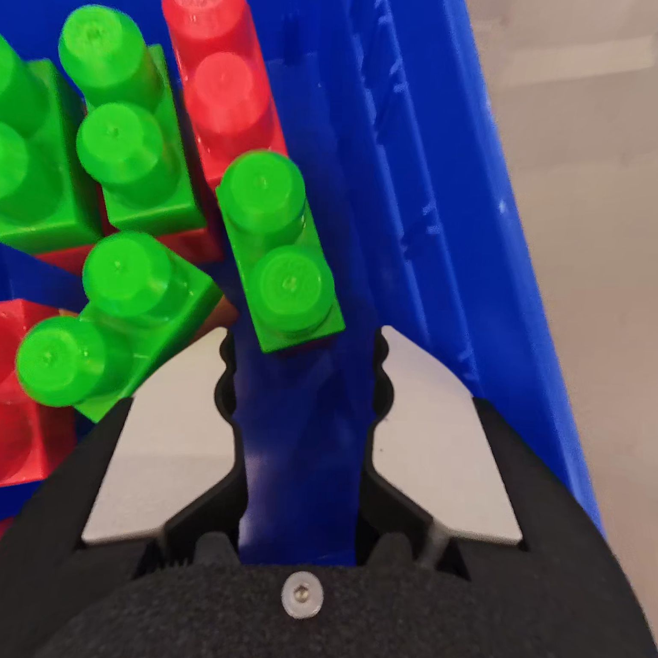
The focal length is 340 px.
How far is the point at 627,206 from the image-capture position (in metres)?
0.204

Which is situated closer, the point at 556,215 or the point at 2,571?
the point at 2,571

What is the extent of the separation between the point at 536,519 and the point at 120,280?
116mm

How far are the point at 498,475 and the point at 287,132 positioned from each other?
0.193m

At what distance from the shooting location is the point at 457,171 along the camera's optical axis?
3.90 inches

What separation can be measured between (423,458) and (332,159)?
0.170m

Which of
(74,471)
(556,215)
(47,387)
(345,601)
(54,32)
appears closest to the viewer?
(345,601)

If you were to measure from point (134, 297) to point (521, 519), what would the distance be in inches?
4.29

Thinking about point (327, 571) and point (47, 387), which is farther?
point (47, 387)

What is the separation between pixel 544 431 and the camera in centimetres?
8.4

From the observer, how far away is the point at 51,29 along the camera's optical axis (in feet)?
0.504

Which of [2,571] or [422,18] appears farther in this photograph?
[422,18]

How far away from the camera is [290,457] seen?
0.562 feet

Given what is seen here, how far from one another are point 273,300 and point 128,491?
6.1 centimetres

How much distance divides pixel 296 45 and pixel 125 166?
0.138 meters

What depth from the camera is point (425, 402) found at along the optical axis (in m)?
0.090

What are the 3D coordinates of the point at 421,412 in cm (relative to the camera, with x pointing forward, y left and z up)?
(8.6, -2.3, -2.1)

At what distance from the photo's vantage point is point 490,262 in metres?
0.092

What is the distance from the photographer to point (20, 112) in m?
0.116

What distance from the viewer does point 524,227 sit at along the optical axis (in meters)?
0.199

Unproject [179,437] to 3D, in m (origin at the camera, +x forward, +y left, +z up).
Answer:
(0.075, 0.035, -0.025)

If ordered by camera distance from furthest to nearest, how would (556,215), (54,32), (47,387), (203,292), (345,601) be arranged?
(556,215) > (54,32) > (203,292) > (47,387) > (345,601)

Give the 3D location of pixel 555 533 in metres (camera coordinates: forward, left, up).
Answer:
(0.060, -0.040, -0.036)
